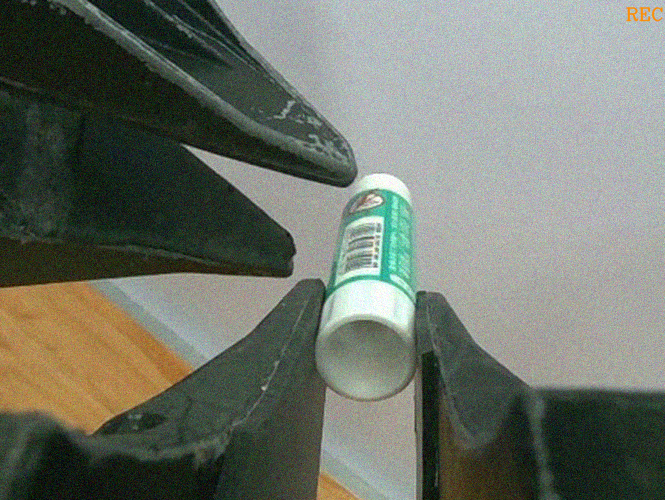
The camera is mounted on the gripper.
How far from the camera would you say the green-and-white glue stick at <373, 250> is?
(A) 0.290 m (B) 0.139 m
B
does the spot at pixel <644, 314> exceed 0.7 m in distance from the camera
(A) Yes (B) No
B
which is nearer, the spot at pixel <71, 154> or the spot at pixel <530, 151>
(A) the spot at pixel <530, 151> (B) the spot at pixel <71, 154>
B
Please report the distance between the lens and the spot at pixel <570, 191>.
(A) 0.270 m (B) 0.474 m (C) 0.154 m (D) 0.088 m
B
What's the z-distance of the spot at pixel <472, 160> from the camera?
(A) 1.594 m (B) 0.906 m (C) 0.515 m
C
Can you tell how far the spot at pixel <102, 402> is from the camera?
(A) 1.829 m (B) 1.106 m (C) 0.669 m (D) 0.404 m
C
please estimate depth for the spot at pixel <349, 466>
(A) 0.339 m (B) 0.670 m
B
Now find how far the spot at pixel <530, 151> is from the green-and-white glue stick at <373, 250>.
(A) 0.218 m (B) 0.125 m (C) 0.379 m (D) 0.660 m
C
